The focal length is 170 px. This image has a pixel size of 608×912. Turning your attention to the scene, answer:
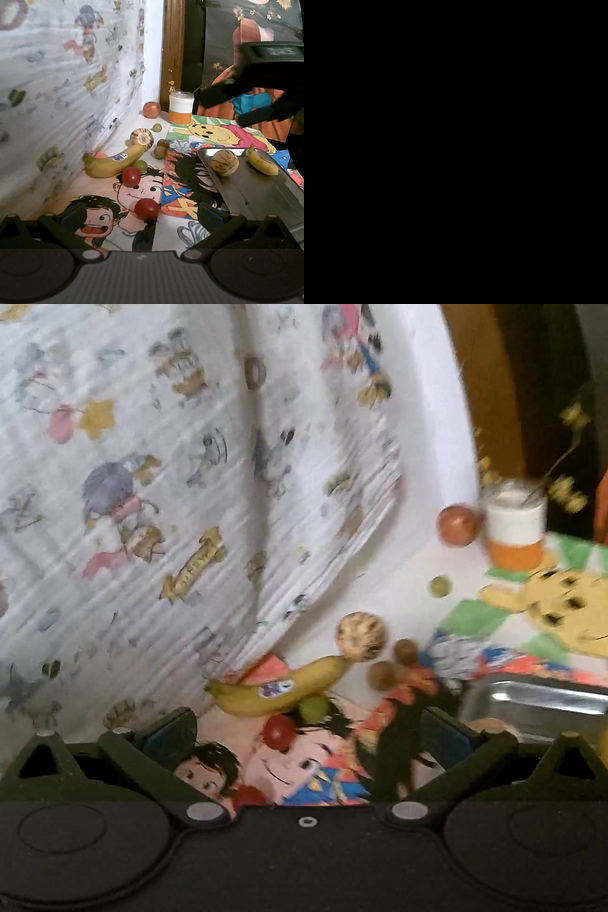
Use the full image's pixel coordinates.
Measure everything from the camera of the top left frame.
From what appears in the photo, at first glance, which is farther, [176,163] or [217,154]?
[176,163]

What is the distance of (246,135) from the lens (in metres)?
0.562

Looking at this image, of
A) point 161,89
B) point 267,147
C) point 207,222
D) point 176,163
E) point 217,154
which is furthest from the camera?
point 161,89

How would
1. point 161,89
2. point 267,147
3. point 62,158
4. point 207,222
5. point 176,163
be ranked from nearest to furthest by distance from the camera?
point 207,222
point 62,158
point 176,163
point 267,147
point 161,89

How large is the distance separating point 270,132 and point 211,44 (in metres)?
0.586

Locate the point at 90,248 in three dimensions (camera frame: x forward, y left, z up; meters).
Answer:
(0.059, 0.024, -0.039)

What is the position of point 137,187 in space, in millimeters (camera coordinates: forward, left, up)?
(276, 23, -58)

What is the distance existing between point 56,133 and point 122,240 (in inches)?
5.65

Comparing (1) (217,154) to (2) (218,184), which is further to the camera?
(1) (217,154)

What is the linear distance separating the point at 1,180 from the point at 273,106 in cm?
26.5

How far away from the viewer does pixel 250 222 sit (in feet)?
0.270

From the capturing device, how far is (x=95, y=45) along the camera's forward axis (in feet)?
0.666

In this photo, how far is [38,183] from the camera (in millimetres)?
143

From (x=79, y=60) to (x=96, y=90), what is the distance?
6.5 cm

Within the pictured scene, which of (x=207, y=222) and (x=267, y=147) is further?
(x=267, y=147)

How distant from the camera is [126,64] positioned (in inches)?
14.12

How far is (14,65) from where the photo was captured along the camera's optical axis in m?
0.093

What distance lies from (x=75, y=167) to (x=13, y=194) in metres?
0.120

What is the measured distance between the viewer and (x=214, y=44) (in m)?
0.694

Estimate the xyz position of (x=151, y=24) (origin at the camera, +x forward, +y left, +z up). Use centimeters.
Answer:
(53.1, -0.7, 48.5)

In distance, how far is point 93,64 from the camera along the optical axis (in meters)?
0.214

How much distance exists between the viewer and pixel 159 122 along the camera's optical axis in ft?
1.943

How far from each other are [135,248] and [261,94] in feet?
3.065
